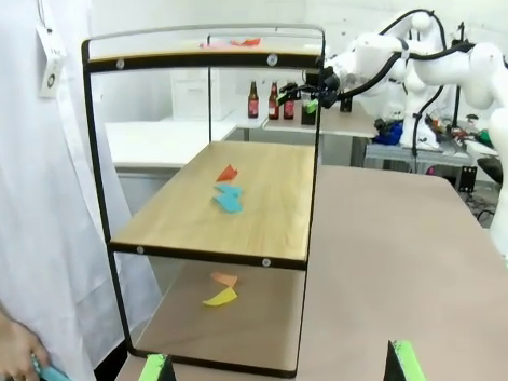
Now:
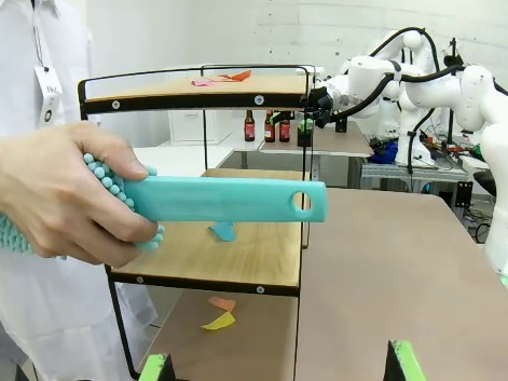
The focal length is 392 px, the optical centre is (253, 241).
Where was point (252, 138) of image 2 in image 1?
[256, 115]
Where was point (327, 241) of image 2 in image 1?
[331, 218]
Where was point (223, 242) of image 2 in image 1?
[228, 213]
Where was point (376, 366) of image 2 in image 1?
[382, 347]
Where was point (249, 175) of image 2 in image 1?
[255, 147]
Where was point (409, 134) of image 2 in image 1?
[414, 116]
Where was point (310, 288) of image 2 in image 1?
[314, 265]
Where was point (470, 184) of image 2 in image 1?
[474, 169]
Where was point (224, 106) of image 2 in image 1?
[235, 66]
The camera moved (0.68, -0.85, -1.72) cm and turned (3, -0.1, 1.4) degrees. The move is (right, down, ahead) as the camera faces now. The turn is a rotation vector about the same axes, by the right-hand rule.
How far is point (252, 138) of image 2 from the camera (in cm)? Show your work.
In image 1: (256, 115)
Lens distortion: small
Corrected for the turn = (256, 115) rotated by (-3, 0.1, -1.4) degrees = (254, 137)
Shift in x = 254 - 252 = 2 px, too small to triangulate
Estimated depth: about 219.6 cm
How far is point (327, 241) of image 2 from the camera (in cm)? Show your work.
In image 1: (331, 218)
Lens distortion: small
Corrected for the turn = (331, 218) rotated by (-3, 0.1, -1.4) degrees = (331, 237)
Shift in x = 331 - 327 = 4 px, too small to triangulate
Estimated depth: about 82.3 cm
